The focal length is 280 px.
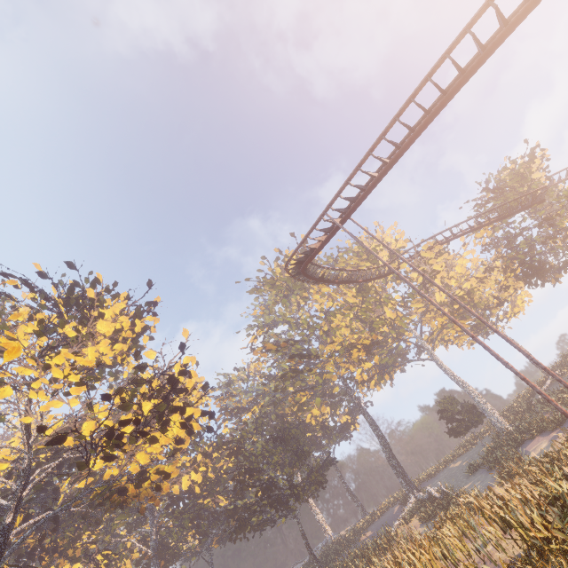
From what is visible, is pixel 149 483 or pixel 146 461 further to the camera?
pixel 149 483

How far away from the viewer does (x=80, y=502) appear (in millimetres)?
20219

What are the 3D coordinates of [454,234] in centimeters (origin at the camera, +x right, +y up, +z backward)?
(1976, 570, -3284)

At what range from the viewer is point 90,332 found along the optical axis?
23156 mm

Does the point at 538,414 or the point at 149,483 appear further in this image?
the point at 538,414

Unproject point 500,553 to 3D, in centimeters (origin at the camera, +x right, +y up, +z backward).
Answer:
(732, -912, -962)

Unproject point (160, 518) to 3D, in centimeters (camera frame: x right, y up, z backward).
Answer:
(-1858, -3523, -4262)

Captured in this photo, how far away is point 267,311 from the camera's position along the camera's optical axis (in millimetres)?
47844

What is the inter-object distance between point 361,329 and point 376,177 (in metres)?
26.1

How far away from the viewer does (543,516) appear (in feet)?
30.2

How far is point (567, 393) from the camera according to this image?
87.4 feet

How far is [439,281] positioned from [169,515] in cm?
4941

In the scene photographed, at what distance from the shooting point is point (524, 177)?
32.2 m

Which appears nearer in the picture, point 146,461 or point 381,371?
point 146,461

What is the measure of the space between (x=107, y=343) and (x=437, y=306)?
25.7m

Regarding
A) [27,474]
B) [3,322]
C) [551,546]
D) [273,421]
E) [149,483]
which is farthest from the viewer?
[273,421]

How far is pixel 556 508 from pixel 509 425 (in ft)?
94.9

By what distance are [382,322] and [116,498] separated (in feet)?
100

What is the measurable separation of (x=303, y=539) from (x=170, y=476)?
20031 mm

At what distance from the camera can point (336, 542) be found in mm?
39969

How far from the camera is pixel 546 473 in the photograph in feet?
34.0

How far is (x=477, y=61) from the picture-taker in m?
11.8

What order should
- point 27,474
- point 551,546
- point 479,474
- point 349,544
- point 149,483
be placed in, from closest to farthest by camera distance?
point 551,546 < point 27,474 < point 149,483 < point 479,474 < point 349,544
